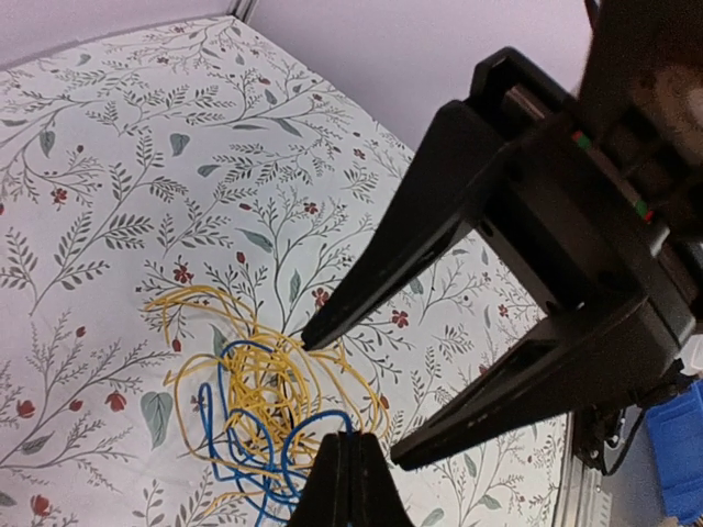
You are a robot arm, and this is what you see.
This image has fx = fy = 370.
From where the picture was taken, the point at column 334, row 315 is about 10 cm away.
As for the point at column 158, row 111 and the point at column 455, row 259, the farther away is the point at column 455, row 259.
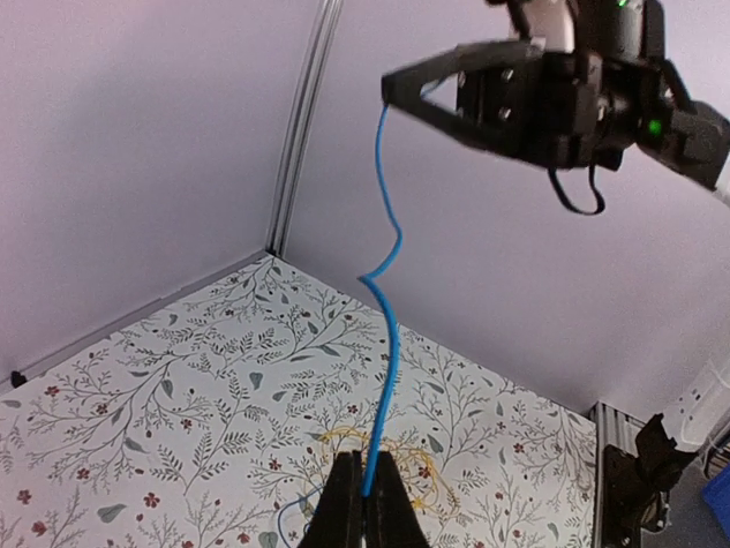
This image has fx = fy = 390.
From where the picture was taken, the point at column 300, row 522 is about 34 cm away.
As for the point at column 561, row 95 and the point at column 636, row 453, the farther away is the point at column 636, row 453.
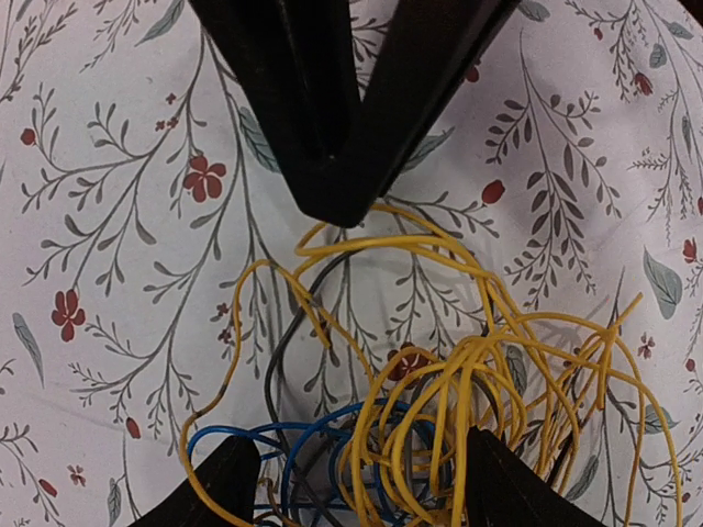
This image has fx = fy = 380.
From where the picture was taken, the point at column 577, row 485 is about 12 cm away.
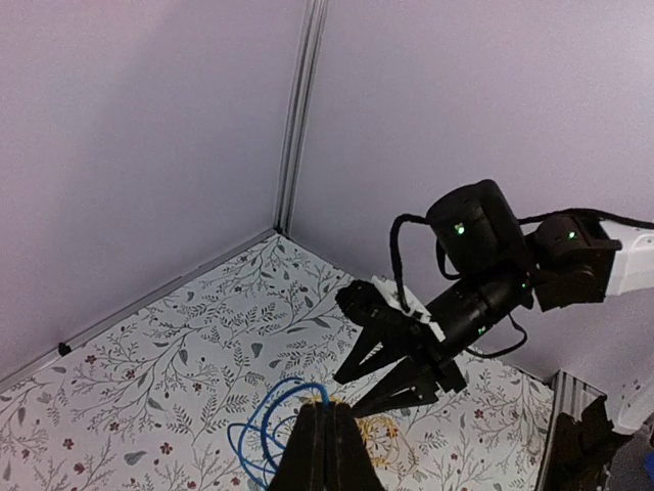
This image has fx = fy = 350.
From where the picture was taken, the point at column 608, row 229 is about 24 cm away.
